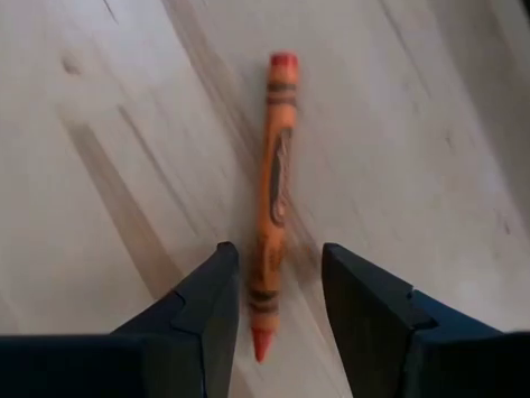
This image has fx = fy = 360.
Question: in gripper frame, up/down to the thin orange wax crayon at pixel x=272, y=196, in cm? Digits only. Count up as positive.
Answer: +1.8

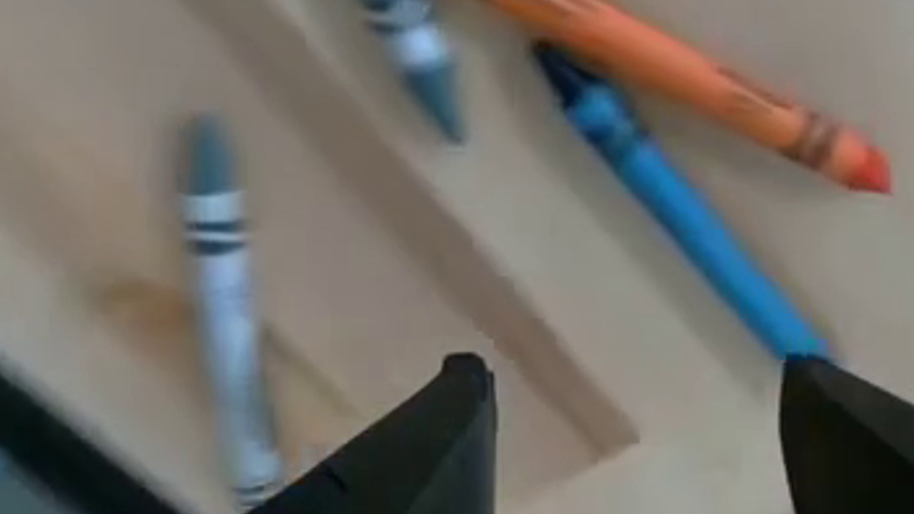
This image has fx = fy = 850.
Question: in gripper frame, up/down to the orange crayon at pixel x=641, y=56, in cm? Digits only. Count up as positive.
Answer: +3.7

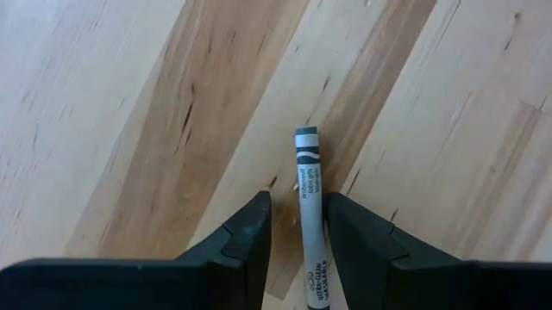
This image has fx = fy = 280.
Question: in gripper frame, up/down to the grey crayon, in cm? Digits only. Use signs: + is up.
Answer: +0.6

